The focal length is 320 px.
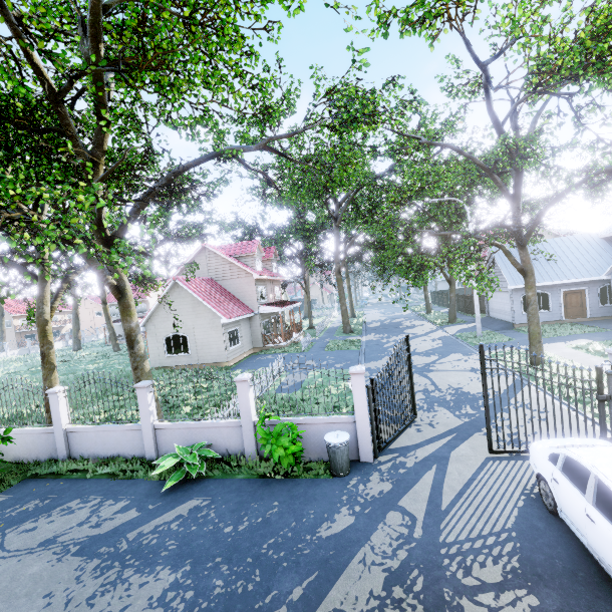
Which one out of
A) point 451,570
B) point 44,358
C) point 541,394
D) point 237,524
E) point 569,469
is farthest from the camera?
point 44,358

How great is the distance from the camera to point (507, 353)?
17901mm

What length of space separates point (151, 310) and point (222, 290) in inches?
218

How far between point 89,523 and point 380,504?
6.76 m

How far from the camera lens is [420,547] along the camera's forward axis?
5748 mm

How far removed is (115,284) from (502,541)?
12.2 m

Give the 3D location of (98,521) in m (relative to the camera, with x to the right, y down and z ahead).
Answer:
(-4.88, 5.08, 7.51)

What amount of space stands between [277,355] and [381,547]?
61.3ft

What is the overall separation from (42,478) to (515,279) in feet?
93.7

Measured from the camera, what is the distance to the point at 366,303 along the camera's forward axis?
74.5m

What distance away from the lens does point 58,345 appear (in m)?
54.0

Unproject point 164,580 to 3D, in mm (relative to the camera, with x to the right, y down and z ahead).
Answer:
(-2523, 4883, 5672)

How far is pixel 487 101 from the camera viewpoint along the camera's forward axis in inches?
450

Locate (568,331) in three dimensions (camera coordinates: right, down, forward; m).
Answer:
(16.43, 1.63, 20.16)

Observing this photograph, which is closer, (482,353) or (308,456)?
(482,353)

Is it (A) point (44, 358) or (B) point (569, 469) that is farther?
(A) point (44, 358)

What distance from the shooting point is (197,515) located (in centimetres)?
732

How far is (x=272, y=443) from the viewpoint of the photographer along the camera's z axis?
27.1 feet

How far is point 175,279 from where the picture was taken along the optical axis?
2210cm

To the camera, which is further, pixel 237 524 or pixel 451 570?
pixel 237 524

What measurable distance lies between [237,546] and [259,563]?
679 mm

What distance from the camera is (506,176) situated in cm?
1669

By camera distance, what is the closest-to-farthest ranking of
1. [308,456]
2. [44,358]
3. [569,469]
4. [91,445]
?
[569,469]
[308,456]
[91,445]
[44,358]
